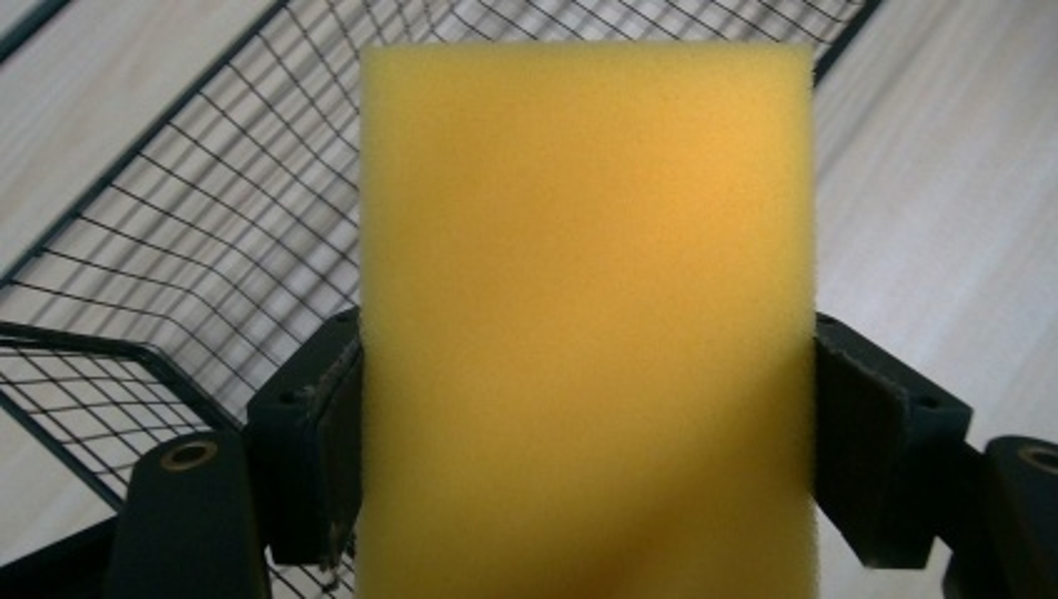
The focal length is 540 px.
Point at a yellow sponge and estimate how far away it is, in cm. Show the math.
Position in the image: (585, 180)
Endpoints: (363, 320), (812, 320)
Size in the image = 812 - 363 = 449 px
Real size ≈ 6.5 cm
Distance = focal length * real size / size in the image = 540 * 6.5 / 449 = 7.8 cm
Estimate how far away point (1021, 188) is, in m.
0.23
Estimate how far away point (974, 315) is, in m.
0.22
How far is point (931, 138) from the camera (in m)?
0.23
